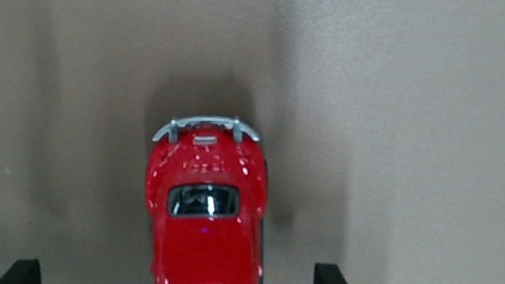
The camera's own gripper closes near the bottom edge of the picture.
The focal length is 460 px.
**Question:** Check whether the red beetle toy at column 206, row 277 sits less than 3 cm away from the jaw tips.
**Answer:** Yes

